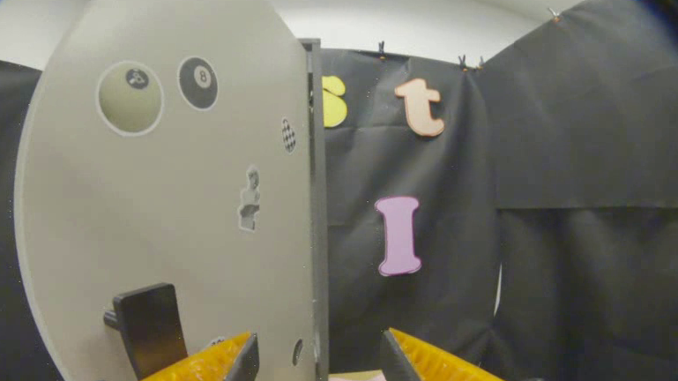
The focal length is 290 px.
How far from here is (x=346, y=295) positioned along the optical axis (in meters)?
0.927

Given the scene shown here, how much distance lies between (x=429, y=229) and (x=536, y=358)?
0.692 metres

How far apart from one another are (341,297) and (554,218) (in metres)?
0.792

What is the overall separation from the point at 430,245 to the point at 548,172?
20.61 inches

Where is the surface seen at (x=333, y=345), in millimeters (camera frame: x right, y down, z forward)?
(-8, 630, 896)

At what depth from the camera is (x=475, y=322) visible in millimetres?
951

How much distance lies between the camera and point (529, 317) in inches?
30.00

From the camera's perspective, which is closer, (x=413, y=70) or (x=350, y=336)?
(x=350, y=336)

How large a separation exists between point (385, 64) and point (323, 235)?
0.975 meters

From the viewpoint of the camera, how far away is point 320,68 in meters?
0.440

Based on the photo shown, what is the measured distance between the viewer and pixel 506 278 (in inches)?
36.58

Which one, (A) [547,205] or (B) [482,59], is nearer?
(A) [547,205]

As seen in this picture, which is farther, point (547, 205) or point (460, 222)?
point (460, 222)

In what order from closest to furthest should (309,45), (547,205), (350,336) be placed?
1. (309,45)
2. (547,205)
3. (350,336)

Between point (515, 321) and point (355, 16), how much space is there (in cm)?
165.6

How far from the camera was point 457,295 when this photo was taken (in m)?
0.968

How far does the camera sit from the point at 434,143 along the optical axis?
103.7 centimetres

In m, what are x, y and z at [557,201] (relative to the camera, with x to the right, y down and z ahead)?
(0.690, 0.005, 0.719)

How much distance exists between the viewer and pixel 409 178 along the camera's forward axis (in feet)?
3.305

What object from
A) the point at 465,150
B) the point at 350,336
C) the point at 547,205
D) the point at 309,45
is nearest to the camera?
the point at 309,45

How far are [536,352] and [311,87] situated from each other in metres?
1.107

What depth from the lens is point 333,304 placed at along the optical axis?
91.6 centimetres

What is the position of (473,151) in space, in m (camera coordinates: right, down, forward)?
(0.529, -0.192, 1.046)
